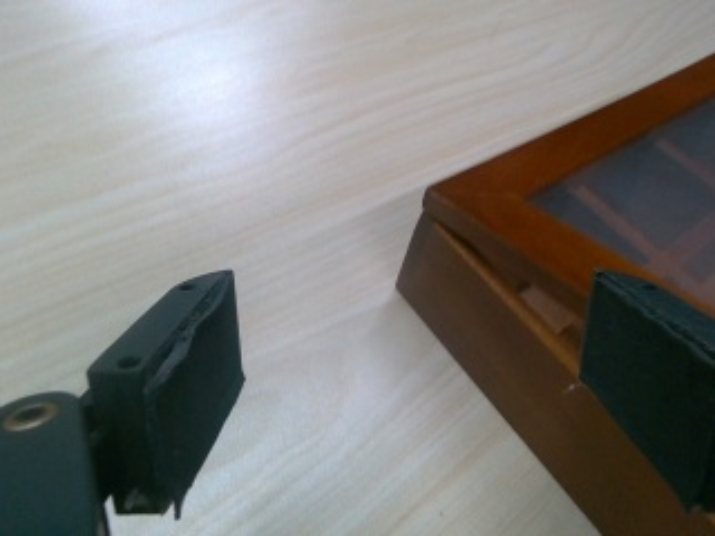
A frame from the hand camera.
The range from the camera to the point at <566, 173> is 0.193m.
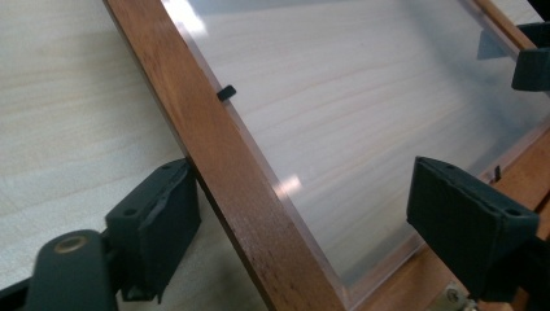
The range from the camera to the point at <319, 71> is 0.180m.
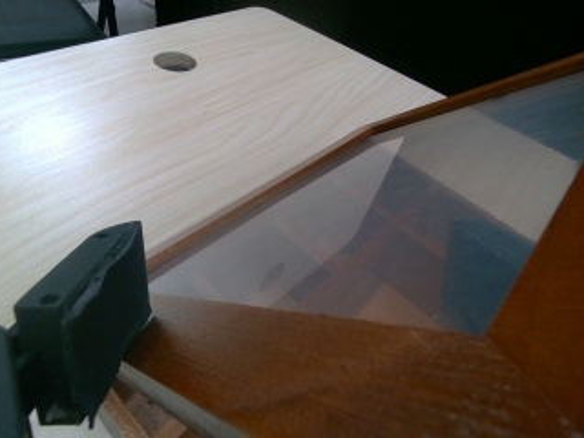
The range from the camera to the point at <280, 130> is 0.401m.
